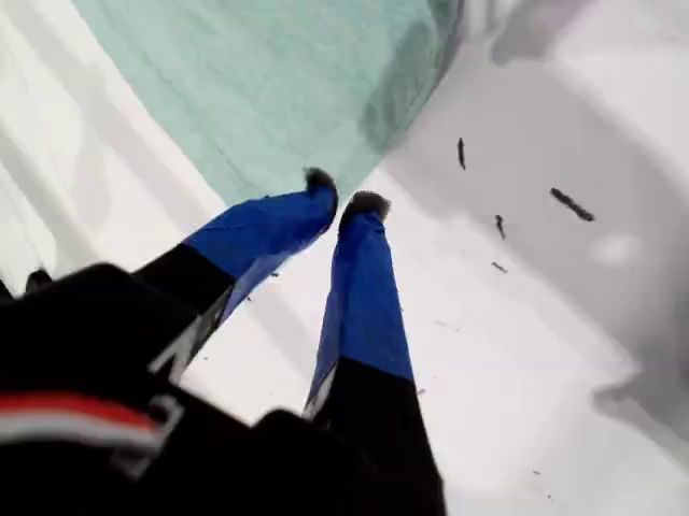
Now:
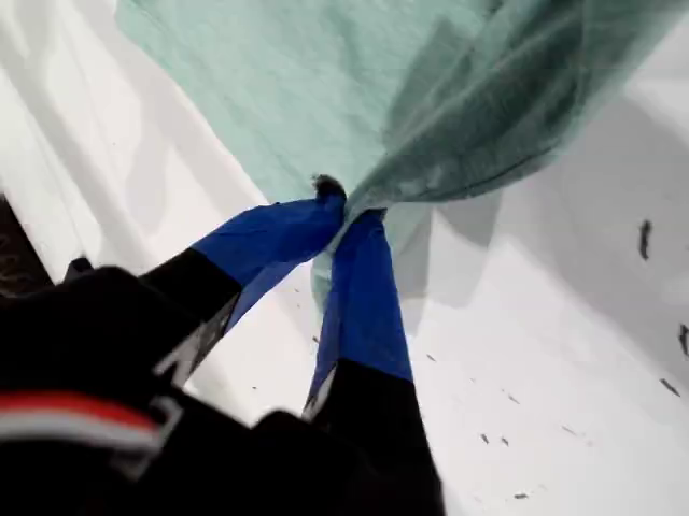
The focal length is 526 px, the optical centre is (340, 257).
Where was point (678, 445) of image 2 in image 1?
[527, 304]
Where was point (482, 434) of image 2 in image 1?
hidden
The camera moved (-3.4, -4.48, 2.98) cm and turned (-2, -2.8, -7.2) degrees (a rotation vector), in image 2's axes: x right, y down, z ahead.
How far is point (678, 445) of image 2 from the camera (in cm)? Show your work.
Match in image 1: (527, 304)
Lens distortion: small
Without the rotation = (527, 304) rotated by (2, 2.8, 7.2) degrees = (549, 311)
Shift in y = 311 - 445 = -134 px
Pixels from centre = 311 - 257 = 54 px
Depth = (focal length · move down - pixels from centre · move ahead) / shift = (526 · (-4.48) - 54 · 2.98) / (-134) = (-2356.48 - 160.92) / (-134) = -2517.4 / (-134) = 18.8 cm
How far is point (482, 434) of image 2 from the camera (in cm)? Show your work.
Match in image 1: hidden, so can't triangulate
Depth by eye ≈ 25.2 cm
